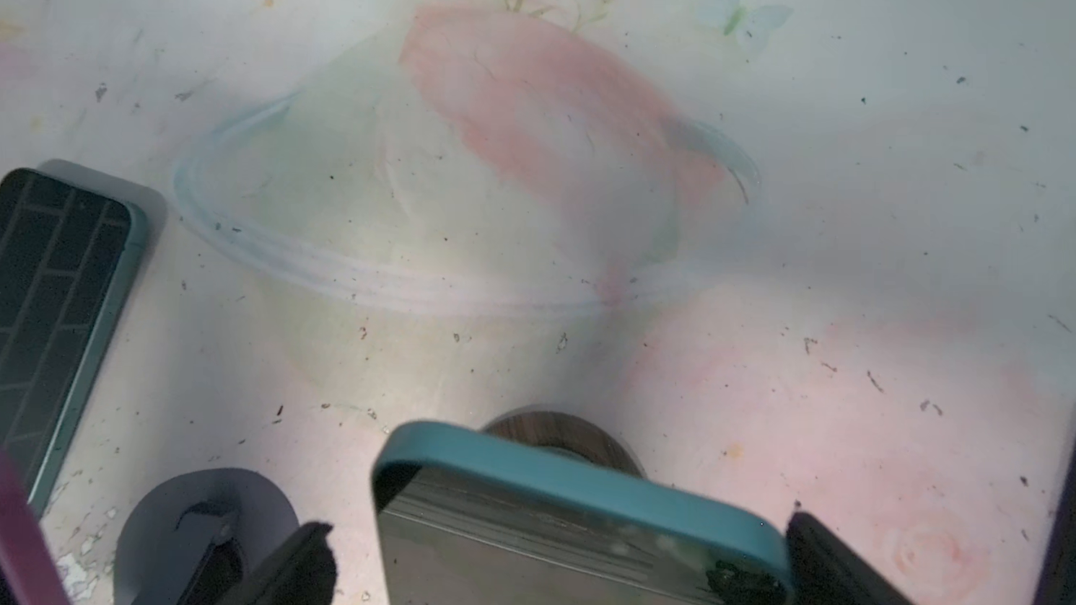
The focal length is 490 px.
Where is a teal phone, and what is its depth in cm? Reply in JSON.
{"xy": [617, 549], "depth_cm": 7.9}
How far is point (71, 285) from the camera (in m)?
0.220
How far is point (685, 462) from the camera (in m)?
0.211
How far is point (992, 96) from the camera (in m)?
0.231
